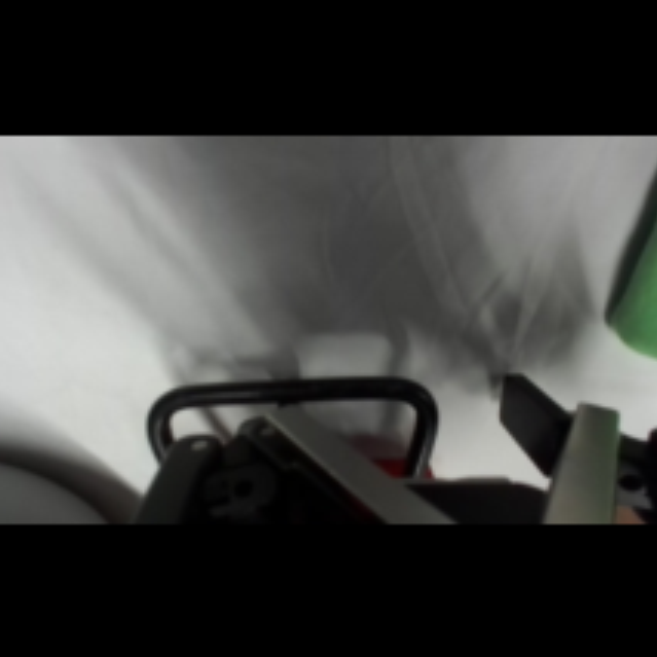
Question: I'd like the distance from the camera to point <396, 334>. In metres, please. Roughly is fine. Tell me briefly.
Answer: From the lens, point <396, 334> is about 0.15 metres away.

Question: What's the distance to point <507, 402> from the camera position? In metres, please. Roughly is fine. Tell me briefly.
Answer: Point <507, 402> appears at a camera distance of 0.14 metres.

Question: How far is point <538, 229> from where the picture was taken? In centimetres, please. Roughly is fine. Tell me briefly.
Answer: The range from the camera to point <538, 229> is 13 centimetres.

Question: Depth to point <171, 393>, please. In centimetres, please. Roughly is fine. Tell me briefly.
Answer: Seen from the camera, point <171, 393> lies at a depth of 15 centimetres.

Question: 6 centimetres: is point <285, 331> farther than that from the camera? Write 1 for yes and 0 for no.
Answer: 1

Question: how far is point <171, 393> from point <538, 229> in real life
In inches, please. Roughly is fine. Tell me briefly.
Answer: Measured in 3D, the distance from point <538, 229> to point <171, 393> is 6 inches.

